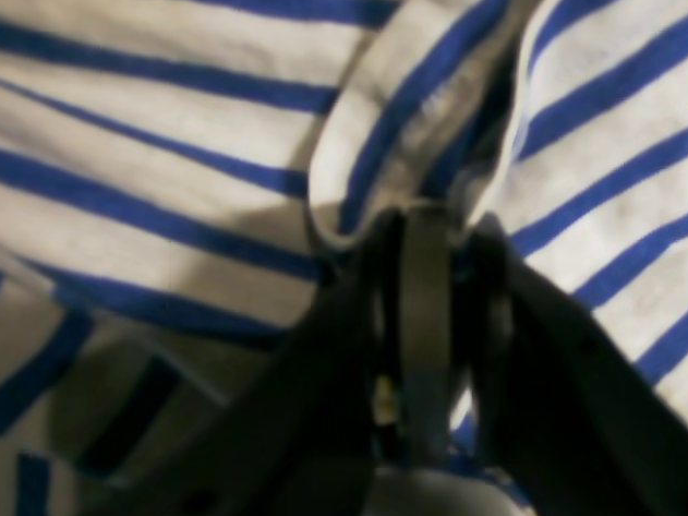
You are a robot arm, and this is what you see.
**Question:** When you look at this photo, can you tell me which of the two, pixel (208, 460) or pixel (409, 363), is positioned farther away from the camera that took it?
**Answer:** pixel (409, 363)

**Question:** If I'm looking through this camera, how far away is pixel (239, 454) in centimeters? Number only.
**Answer:** 6.6

**Question:** Tell me how far into the scene pixel (433, 393) sits, measured from the camera. Give it in centimeters. Number only.
**Answer:** 9.4

**Question:** Distance from camera to pixel (188, 95) minus distance to pixel (415, 337): what is it in centimeters? Number only.
**Answer:** 3.3

